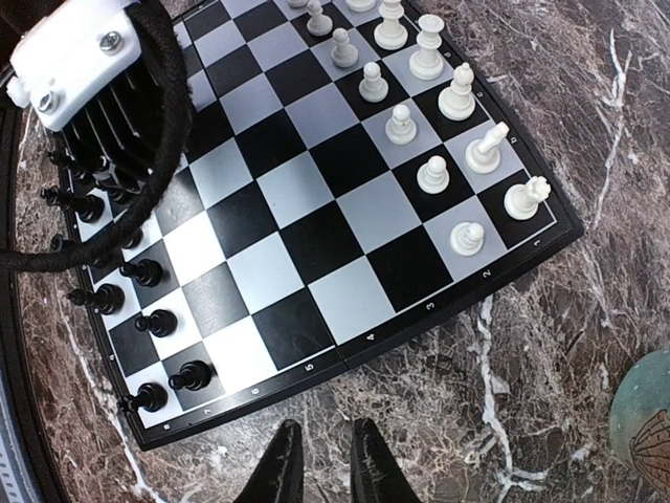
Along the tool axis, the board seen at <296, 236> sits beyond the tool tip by ten centimetres.
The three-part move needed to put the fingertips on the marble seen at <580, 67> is seventeen centimetres to the right, twelve centimetres up and fifteen centimetres forward.
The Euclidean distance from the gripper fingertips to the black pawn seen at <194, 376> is ten centimetres.
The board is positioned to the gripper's left.
